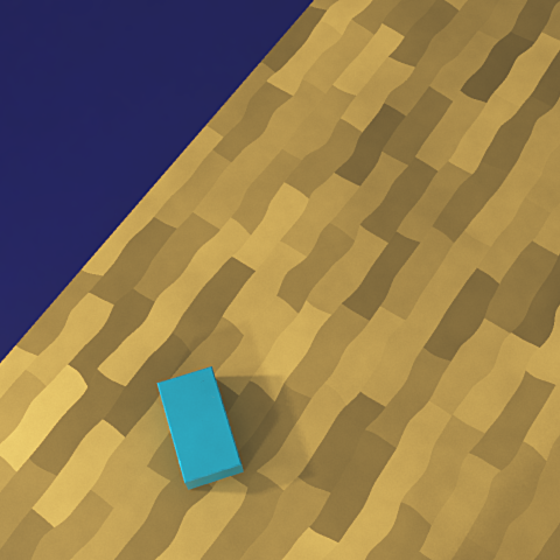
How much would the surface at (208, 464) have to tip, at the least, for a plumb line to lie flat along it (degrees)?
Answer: 90
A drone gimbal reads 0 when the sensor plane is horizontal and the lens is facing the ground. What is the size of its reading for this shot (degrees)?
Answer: 24
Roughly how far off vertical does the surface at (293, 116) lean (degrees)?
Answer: 90
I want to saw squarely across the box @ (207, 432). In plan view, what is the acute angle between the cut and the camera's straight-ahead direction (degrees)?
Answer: 72
